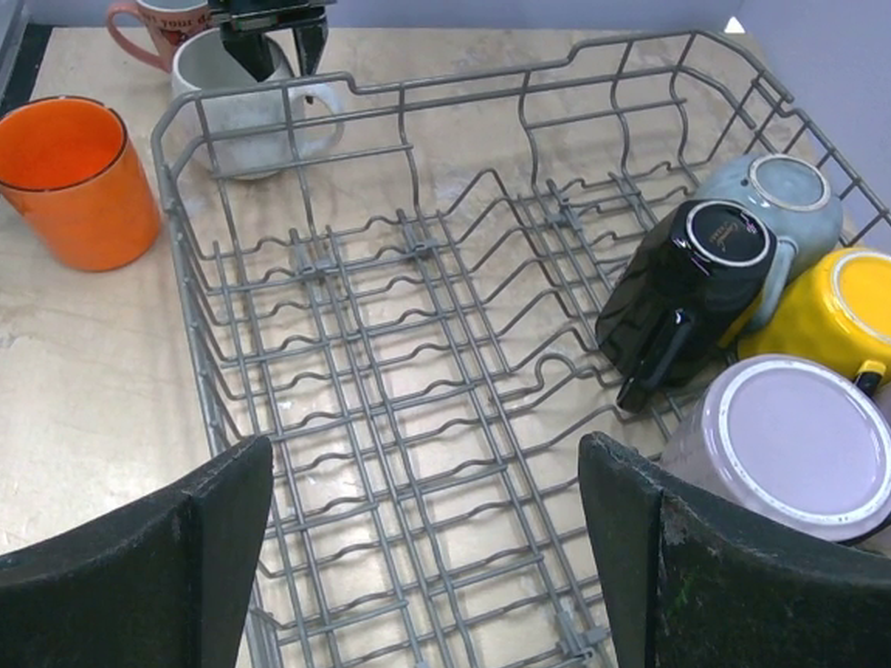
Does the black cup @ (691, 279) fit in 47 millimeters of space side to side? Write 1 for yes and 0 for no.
0
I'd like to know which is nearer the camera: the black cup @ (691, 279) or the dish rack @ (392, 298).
The closer one is the black cup.
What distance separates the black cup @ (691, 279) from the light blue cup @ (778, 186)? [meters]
About 0.123 meters apart.
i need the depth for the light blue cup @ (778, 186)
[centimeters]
It's roughly 39.2 centimeters from the lens.
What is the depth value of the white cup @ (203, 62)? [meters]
The camera is 0.451 meters from the white cup @ (203, 62).
